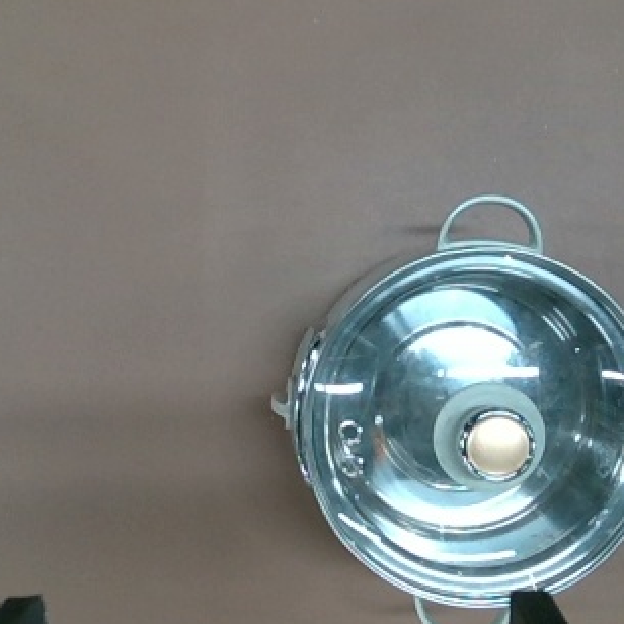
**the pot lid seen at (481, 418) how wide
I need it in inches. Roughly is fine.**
9 in or so.

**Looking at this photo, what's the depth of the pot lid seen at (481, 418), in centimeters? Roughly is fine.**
47 cm from the camera.

